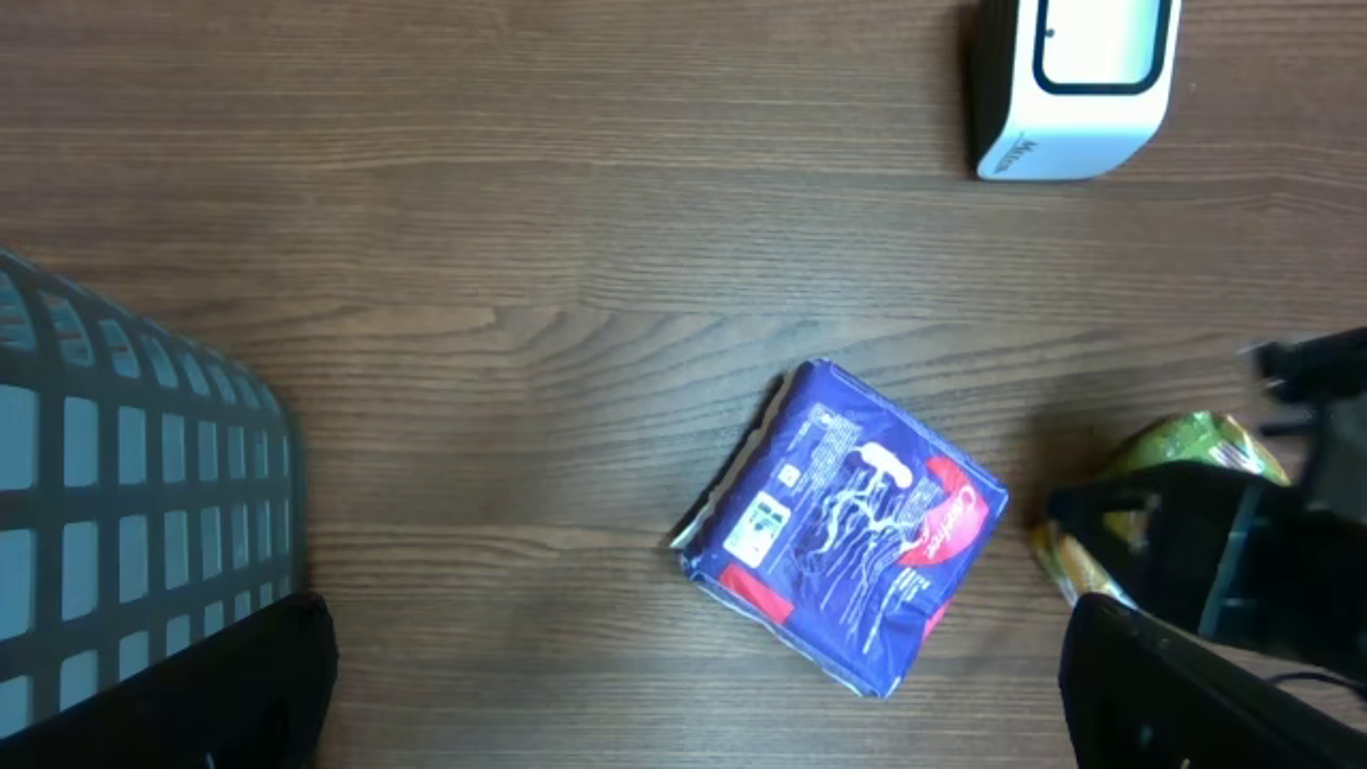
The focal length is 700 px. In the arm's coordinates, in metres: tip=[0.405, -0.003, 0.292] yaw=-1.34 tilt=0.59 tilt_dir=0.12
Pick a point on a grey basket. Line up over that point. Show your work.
Grey basket: at (150, 436)
Spot straight below the gripper: (642, 517)
Offset right in the picture ≈ -0.169 m
Offset up in the picture ≈ 0.033 m
Picture right, in the arm's axes = (cos(yaw), sin(yaw)) = (cos(-1.34), sin(-1.34)) = (0.229, -0.973)
Picture up, in the arm's axes = (-sin(yaw), cos(yaw)) = (0.973, 0.229)
Move = offset right × picture right + offset up × picture up = -0.169 × (0.229, -0.973) + 0.033 × (0.973, 0.229) = (-0.007, 0.172) m
New position = tip + move = (0.405, -0.003) + (-0.007, 0.172) = (0.398, 0.169) m
Distance to move = √((-0.007)² + 0.172²) = 0.172 m
Lined up to begin with (within 0.02 m)? 0.172 ≥ 0.02, so no
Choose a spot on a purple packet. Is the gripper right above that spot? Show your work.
Purple packet: at (834, 541)
Spot straight below the gripper: (642, 517)
Offset right in the picture ≈ 0.092 m
Offset up in the picture ≈ -0.007 m
Picture right, in the arm's axes = (cos(yaw), sin(yaw)) = (cos(-1.34), sin(-1.34)) = (0.229, -0.973)
Picture up, in the arm's axes = (-sin(yaw), cos(yaw)) = (0.973, 0.229)
Move = offset right × picture right + offset up × picture up = 0.092 × (0.229, -0.973) + (-0.007) × (0.973, 0.229) = (0.014, -0.091) m
New position = tip + move = (0.405, -0.003) + (0.014, -0.091) = (0.419, -0.094) m
Distance to move = √(0.014² + (-0.091)²) = 0.092 m
Lined up (within 0.02 m)? 0.092 ≥ 0.02, so no
